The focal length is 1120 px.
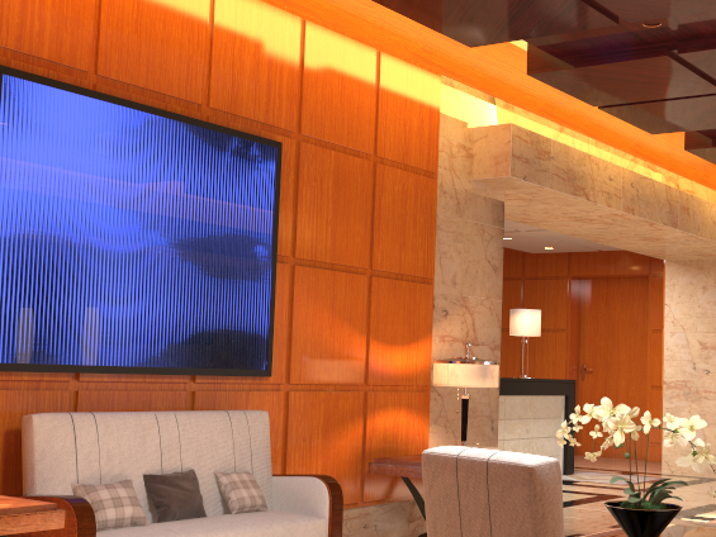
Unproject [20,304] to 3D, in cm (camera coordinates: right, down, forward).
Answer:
(-161, 18, 558)

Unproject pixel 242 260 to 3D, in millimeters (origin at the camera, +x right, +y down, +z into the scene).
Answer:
(-679, -48, 6767)

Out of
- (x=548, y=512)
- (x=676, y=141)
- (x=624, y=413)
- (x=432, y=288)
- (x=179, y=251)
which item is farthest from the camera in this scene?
(x=676, y=141)

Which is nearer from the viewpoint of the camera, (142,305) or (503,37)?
(142,305)

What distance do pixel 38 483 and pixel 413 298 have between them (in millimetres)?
3501

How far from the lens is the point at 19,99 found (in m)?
5.61

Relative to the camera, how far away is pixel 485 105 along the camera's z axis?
360 inches

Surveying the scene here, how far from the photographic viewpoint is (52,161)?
574 centimetres

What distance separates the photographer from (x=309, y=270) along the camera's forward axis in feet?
24.0

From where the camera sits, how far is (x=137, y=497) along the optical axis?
5745mm

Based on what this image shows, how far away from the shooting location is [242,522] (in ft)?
19.2

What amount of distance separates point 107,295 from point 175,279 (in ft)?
1.57

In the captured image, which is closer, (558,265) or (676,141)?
(676,141)

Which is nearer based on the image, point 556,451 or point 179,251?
point 179,251

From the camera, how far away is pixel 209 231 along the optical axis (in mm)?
6563

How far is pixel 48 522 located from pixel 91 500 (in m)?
0.75

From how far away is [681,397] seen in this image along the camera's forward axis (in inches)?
552

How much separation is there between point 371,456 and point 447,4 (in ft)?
10.4

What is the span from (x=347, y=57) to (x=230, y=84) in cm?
117

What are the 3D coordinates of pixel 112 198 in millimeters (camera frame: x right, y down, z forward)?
(-1278, -367, 6023)

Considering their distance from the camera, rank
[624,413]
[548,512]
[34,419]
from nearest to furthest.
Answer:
[548,512] → [624,413] → [34,419]

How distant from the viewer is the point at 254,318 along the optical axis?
683cm

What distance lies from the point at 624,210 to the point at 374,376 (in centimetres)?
371
